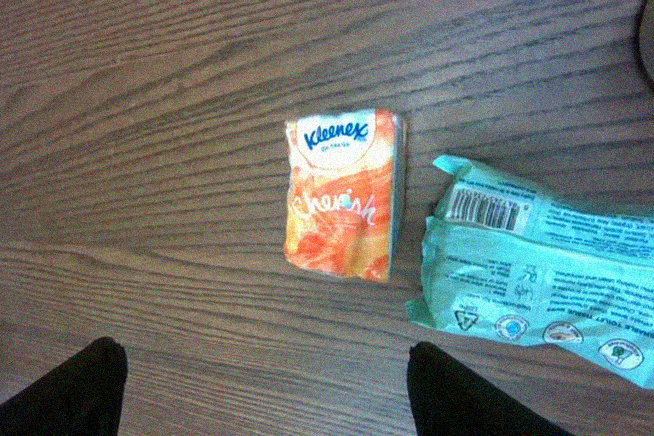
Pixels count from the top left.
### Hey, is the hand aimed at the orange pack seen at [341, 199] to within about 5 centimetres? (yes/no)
Yes.

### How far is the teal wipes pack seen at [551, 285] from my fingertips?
12.2 centimetres.

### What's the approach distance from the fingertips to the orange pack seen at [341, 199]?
9.2 centimetres.

